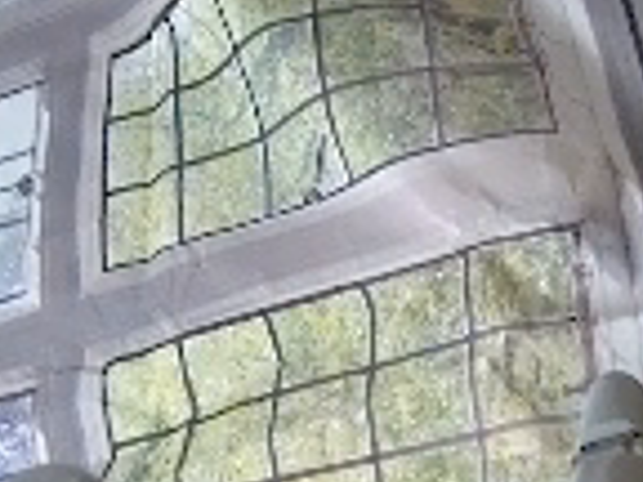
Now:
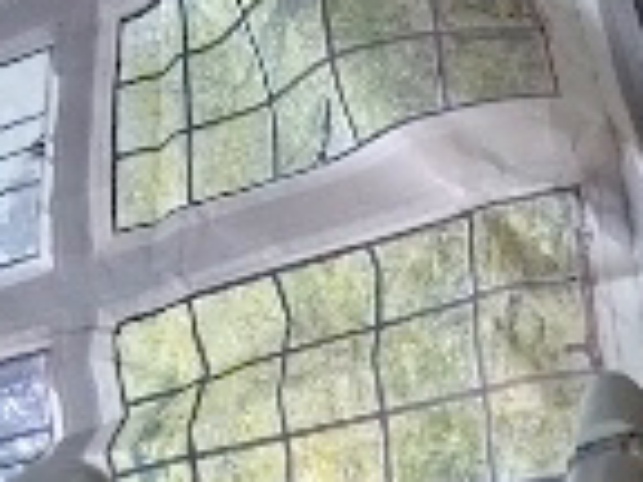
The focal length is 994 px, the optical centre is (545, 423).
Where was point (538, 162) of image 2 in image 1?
[535, 200]
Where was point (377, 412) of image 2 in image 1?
[369, 456]
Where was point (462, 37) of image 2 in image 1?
[457, 73]
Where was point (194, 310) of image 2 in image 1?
[183, 350]
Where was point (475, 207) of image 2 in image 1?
[470, 246]
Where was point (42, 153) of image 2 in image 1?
[31, 190]
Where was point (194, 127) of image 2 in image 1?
[185, 163]
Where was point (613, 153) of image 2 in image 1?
[612, 191]
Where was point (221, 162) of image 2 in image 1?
[212, 199]
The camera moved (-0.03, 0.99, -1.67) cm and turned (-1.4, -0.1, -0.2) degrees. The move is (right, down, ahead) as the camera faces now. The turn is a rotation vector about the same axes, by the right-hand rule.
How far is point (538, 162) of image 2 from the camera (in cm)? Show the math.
Same point in image 1: (535, 200)
Lens distortion: small, but non-square pixels can throw off triangulation
Estimated depth ≈ 60.1 cm
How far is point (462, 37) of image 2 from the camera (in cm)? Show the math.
Same point in image 1: (457, 73)
Lens distortion: small, but non-square pixels can throw off triangulation
Estimated depth ≈ 63.3 cm
